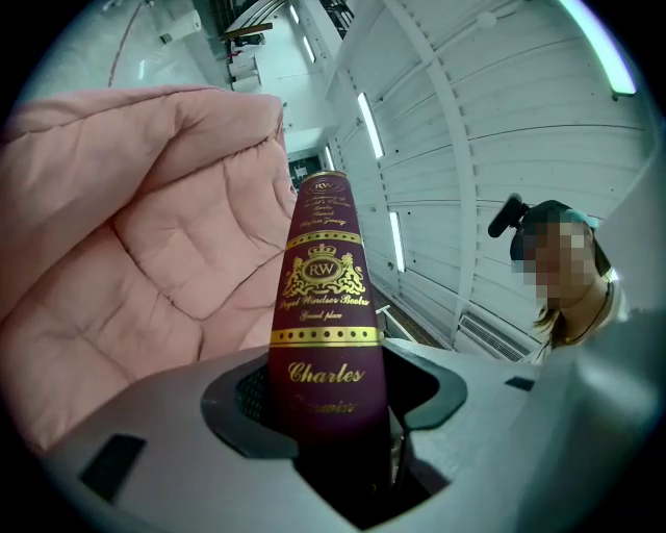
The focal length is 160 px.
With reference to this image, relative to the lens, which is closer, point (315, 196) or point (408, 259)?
point (315, 196)

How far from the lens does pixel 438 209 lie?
2.300 m

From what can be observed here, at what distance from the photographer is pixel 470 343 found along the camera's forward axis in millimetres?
1834

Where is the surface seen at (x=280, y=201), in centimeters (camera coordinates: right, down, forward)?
(-15.7, -18.4, 42.9)

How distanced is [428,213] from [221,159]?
10.256 feet

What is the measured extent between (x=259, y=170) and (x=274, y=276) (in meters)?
0.294

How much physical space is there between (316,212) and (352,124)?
17.172 ft

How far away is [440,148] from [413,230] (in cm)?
168.8

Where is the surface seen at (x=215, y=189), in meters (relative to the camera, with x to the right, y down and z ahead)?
(-0.244, -0.154, 0.262)

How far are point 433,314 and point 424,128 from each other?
142.75 inches

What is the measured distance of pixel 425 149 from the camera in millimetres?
2061

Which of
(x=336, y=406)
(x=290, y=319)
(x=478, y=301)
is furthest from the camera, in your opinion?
(x=478, y=301)

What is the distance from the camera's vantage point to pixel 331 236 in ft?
0.327

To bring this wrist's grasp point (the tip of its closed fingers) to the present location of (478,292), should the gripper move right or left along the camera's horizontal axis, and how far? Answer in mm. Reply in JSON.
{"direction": "right", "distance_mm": 2168}

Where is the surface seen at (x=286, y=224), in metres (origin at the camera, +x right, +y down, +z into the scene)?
(-0.147, -0.123, 0.468)

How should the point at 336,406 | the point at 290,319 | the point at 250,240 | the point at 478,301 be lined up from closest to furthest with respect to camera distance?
the point at 336,406, the point at 290,319, the point at 250,240, the point at 478,301

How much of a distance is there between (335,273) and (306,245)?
27 millimetres

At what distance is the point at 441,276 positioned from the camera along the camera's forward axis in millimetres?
2663

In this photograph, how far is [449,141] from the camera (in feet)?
5.226

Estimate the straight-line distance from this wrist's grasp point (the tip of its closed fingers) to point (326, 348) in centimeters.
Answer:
4.5

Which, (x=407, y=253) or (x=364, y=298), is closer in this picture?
(x=364, y=298)

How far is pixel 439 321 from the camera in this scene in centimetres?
287.5

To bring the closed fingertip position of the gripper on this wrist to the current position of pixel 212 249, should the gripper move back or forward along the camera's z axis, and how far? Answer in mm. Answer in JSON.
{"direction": "forward", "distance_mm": 193}

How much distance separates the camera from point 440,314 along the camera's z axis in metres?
2.816

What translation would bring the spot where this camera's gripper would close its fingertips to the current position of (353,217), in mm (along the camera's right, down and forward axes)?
(6, -88, 3)

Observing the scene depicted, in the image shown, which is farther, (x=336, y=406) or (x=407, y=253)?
(x=407, y=253)

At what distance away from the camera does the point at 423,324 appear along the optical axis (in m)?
3.020
